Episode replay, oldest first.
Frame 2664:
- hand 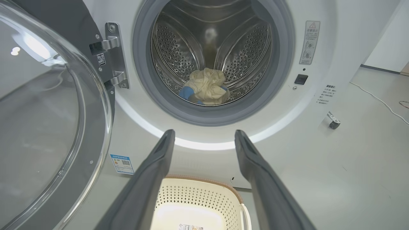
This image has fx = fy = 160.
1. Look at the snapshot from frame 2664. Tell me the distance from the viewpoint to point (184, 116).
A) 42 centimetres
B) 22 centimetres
A)
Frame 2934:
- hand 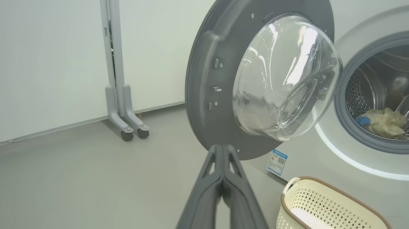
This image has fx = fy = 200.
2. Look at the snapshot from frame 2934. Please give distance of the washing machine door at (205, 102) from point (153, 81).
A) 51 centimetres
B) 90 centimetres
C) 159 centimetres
B)
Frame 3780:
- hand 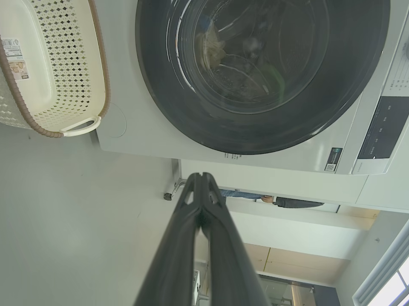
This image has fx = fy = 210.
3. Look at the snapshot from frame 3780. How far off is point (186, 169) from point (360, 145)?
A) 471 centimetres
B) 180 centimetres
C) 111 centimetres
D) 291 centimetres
C)
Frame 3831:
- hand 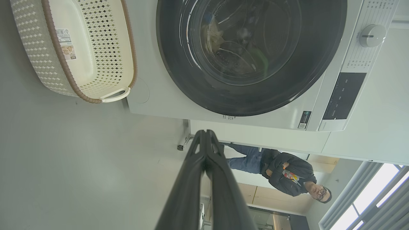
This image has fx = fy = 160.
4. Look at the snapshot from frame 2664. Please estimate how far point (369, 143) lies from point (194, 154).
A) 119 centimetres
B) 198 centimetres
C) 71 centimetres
A)
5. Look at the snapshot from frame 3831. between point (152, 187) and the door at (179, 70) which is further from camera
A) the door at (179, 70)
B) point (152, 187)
B)
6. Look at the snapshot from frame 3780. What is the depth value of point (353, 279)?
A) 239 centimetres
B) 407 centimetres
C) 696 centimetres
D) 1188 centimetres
B)
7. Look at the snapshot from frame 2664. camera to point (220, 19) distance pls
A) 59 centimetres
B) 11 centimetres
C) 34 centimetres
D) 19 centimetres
A)
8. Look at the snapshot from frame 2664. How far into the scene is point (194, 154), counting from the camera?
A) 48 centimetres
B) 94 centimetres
A)
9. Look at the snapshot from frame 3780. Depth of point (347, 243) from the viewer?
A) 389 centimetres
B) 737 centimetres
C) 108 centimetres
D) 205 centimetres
A)
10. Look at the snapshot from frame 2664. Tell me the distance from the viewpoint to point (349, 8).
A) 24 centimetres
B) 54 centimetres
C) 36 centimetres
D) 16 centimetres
A)
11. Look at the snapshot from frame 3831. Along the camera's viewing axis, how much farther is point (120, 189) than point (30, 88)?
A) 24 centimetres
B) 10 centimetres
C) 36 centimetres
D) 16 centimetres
C)
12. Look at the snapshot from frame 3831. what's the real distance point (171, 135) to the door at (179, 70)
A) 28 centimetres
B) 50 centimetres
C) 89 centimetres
C)
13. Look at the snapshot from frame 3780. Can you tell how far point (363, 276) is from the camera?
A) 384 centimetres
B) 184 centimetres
A)
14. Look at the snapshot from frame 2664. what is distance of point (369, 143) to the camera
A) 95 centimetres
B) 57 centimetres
A)
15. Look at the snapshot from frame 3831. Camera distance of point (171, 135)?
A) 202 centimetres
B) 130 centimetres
B)
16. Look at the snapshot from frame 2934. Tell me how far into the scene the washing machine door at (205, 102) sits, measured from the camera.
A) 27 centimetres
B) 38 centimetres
B)
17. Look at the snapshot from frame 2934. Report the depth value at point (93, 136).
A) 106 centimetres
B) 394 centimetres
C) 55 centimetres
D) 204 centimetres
A)
